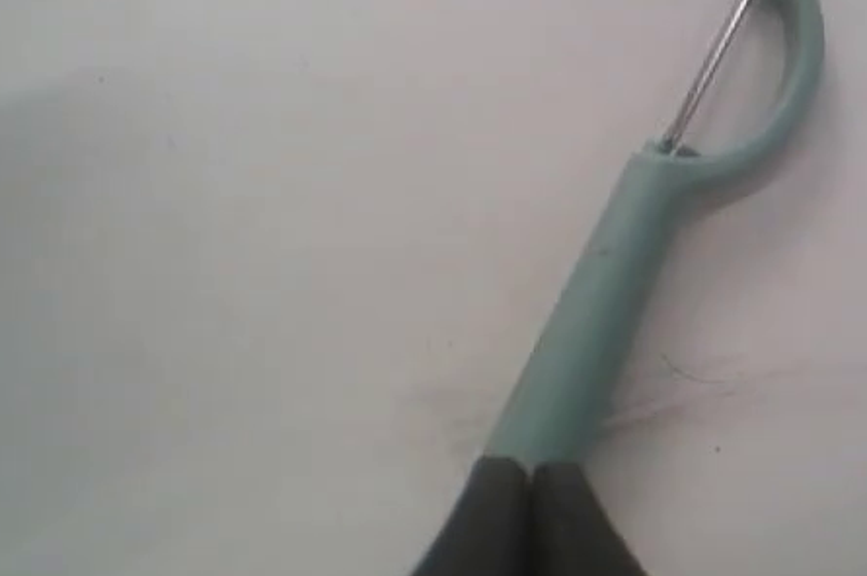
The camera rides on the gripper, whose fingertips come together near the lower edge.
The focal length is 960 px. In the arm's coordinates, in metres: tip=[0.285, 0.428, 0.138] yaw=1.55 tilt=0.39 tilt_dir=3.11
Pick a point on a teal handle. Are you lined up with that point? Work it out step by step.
Teal handle: pixel (554, 413)
Spot straight below the gripper: (524, 440)
Error right in the image ≈ 0.007 m
Error up in the image ≈ 0.006 m
Image right, in the arm's axes = (cos(yaw), sin(yaw)) = (cos(1.55), sin(1.55)) = (0.021, 1.000)
Image up, in the arm's axes = (-sin(yaw), cos(yaw)) = (-1.000, 0.021)
Move = error right × image right + error up × image up = 0.007 × (0.021, 1.000) + 0.006 × (-1.000, 0.021) = (-0.006, 0.007) m
Goal = tip + move = (0.285, 0.428) + (-0.006, 0.007) = (0.279, 0.435) m
Distance to move = √((-0.006)² + 0.007²) = 0.009 m
Lined up (within 0.02 m)? 0.009 < 0.02, so yes
